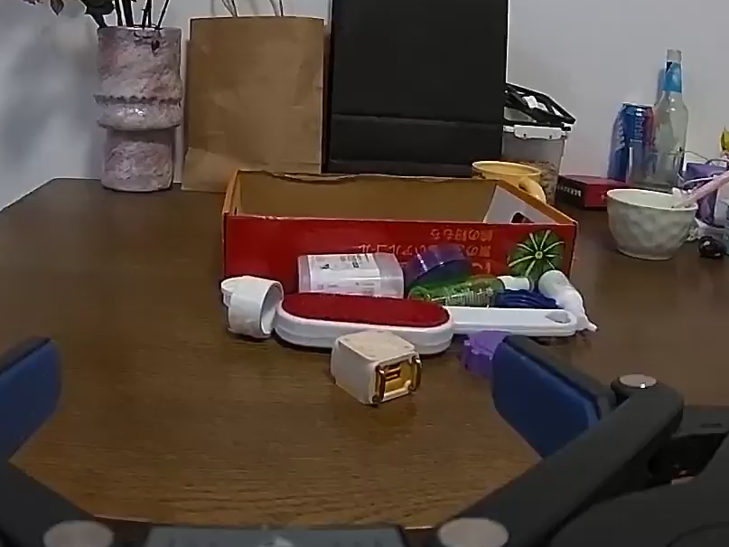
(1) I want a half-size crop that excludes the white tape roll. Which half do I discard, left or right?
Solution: left
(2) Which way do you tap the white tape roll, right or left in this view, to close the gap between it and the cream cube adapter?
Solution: right
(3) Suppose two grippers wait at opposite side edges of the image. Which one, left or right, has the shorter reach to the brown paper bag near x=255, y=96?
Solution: left
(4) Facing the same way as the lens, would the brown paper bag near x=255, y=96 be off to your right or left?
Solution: left
